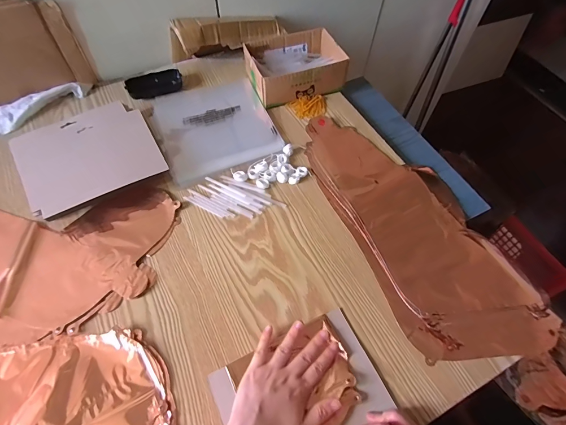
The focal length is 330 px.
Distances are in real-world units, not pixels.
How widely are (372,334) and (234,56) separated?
0.644 m

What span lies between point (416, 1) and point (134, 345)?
4.280 ft

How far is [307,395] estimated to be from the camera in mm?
388

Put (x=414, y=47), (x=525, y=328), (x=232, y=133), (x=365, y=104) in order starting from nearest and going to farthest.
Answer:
(x=525, y=328), (x=232, y=133), (x=365, y=104), (x=414, y=47)

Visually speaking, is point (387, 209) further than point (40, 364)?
Yes

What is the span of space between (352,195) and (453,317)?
23.5cm

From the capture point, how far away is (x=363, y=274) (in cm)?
49.3

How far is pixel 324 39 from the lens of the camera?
2.333 feet

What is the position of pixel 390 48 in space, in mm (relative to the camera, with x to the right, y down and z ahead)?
(409, -624, 1256)

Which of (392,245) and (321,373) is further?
(392,245)

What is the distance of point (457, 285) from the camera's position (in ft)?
1.582

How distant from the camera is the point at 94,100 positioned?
68.1cm

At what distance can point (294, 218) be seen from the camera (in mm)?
542

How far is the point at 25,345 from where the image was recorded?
0.428 metres

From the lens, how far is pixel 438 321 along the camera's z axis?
1.487 feet

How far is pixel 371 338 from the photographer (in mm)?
446

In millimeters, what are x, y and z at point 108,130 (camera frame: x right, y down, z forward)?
(-313, -148, 591)

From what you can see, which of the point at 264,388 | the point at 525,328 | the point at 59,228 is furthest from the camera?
the point at 59,228

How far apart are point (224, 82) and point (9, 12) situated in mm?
377

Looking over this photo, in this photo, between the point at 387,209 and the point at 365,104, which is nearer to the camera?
the point at 387,209

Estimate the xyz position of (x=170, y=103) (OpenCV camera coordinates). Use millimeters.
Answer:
(-228, -221, 668)

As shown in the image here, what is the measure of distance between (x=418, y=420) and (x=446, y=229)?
0.922 feet

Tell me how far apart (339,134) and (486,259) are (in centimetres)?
32.7
